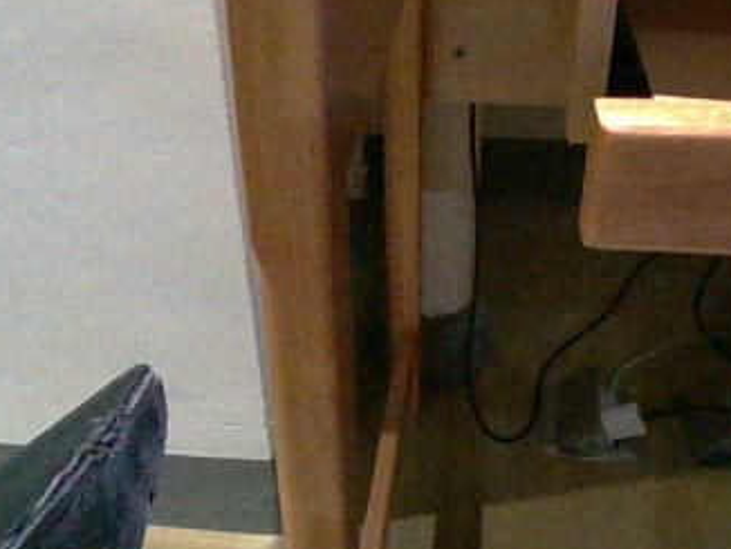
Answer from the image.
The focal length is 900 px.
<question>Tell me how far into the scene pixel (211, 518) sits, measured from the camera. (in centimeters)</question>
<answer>96.1</answer>
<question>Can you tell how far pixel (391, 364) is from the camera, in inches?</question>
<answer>40.0</answer>
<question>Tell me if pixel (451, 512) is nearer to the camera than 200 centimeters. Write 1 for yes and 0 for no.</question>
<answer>1</answer>
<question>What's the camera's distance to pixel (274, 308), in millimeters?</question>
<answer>419</answer>
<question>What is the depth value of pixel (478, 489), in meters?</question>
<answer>0.997</answer>
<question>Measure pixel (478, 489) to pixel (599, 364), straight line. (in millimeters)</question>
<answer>259</answer>
